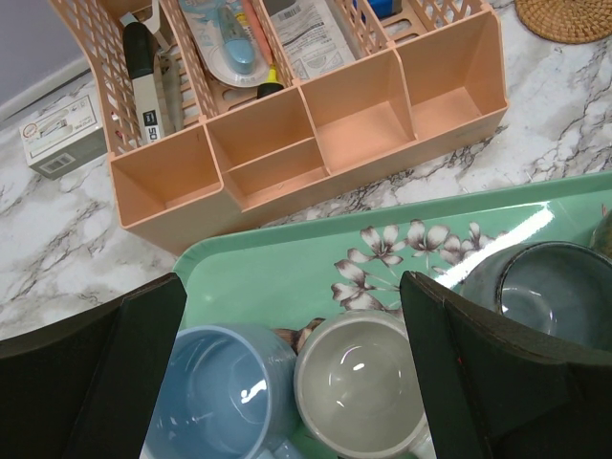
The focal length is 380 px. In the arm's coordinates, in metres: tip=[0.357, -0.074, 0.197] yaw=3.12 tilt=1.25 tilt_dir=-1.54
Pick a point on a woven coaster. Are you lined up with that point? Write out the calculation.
Woven coaster: pixel (564, 21)
Spot straight below the gripper: (322, 318)
Gap right in the image ~ 0.244 m
Gap up in the image ~ 0.294 m
Image right, in the arm's axes = (cos(yaw), sin(yaw)) = (cos(3.12), sin(3.12)) = (-1.000, 0.022)
Image up, in the arm's axes = (-sin(yaw), cos(yaw)) = (-0.022, -1.000)
Move = gap right * image right + gap up * image up = 0.244 * (-1.000, 0.022) + 0.294 * (-0.022, -1.000) = (-0.250, -0.289) m
Target = tip + move = (0.357, -0.074) + (-0.250, -0.289) = (0.107, -0.363) m
Distance to move = sqrt((-0.250)**2 + (-0.289)**2) = 0.382 m
Lined up (within 0.02 m)? 0.382 >= 0.02, so no
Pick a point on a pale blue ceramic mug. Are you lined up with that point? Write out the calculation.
Pale blue ceramic mug: pixel (226, 402)
Spot straight below the gripper: (322, 318)
Gap right in the image ~ -0.091 m
Gap up in the image ~ -0.053 m
Image right, in the arm's axes = (cos(yaw), sin(yaw)) = (cos(3.12), sin(3.12)) = (-1.000, 0.022)
Image up, in the arm's axes = (-sin(yaw), cos(yaw)) = (-0.022, -1.000)
Move = gap right * image right + gap up * image up = -0.091 * (-1.000, 0.022) + (-0.053) * (-0.022, -1.000) = (0.092, 0.051) m
Target = tip + move = (0.357, -0.074) + (0.092, 0.051) = (0.449, -0.023) m
Distance to move = sqrt(0.092**2 + 0.051**2) = 0.105 m
Lined up (within 0.02 m)? 0.105 >= 0.02, so no
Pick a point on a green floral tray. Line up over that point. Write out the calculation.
Green floral tray: pixel (281, 276)
Spot straight below the gripper: (322, 318)
Gap right in the image ~ -0.045 m
Gap up in the image ~ 0.049 m
Image right, in the arm's axes = (cos(yaw), sin(yaw)) = (cos(3.12), sin(3.12)) = (-1.000, 0.022)
Image up, in the arm's axes = (-sin(yaw), cos(yaw)) = (-0.022, -1.000)
Move = gap right * image right + gap up * image up = -0.045 * (-1.000, 0.022) + 0.049 * (-0.022, -1.000) = (0.044, -0.050) m
Target = tip + move = (0.357, -0.074) + (0.044, -0.050) = (0.401, -0.124) m
Distance to move = sqrt(0.044**2 + (-0.050)**2) = 0.067 m
Already lined up (within 0.02 m)? 0.067 >= 0.02, so no
